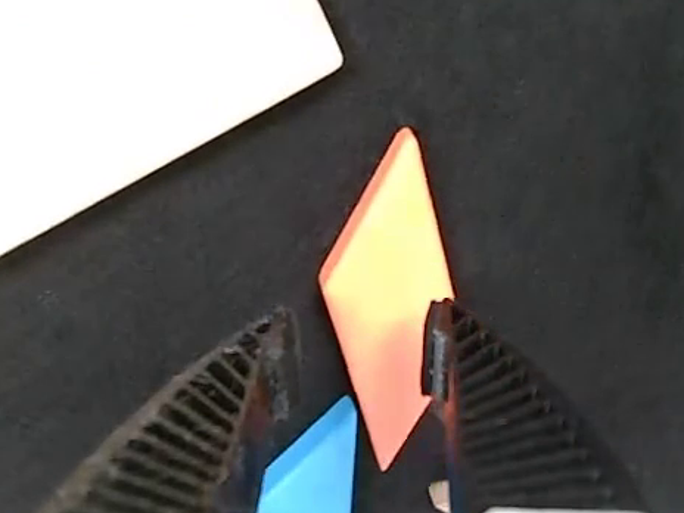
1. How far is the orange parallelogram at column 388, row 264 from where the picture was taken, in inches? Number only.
5.4
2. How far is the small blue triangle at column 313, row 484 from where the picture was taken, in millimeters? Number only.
151
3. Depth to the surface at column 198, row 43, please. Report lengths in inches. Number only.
4.8
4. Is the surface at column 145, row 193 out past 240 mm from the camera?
no
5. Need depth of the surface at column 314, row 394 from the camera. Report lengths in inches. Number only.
6.0
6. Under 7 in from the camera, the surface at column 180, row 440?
yes
